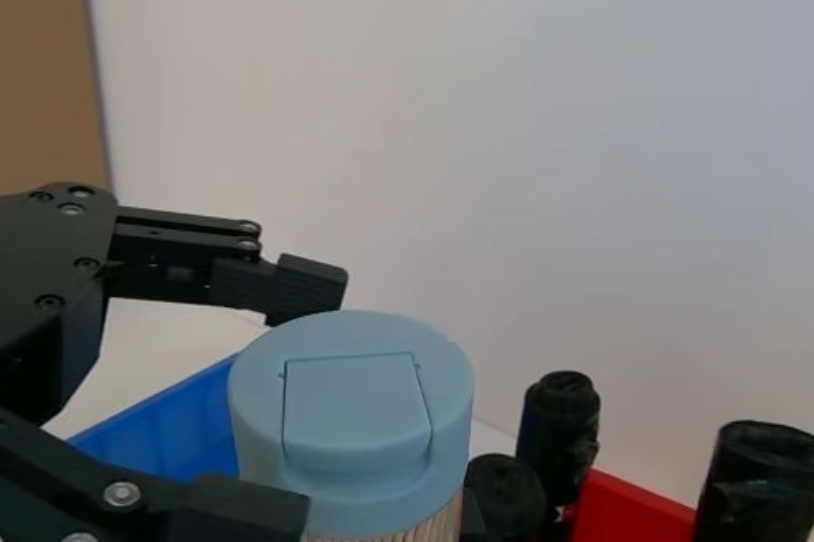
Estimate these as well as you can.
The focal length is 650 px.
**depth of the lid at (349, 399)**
0.114 m

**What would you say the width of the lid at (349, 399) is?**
0.042 m

